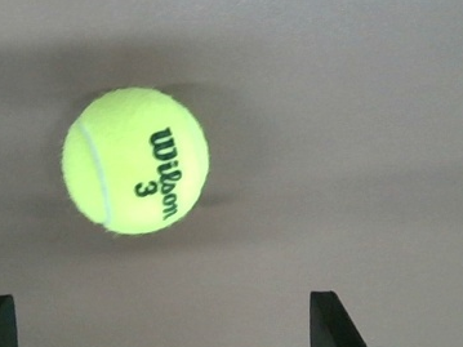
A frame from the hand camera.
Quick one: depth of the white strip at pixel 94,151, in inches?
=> 8.4 in
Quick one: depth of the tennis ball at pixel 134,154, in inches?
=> 8.3 in
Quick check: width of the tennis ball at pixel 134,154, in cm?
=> 6.6 cm
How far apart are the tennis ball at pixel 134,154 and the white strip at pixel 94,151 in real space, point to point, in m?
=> 0.018 m
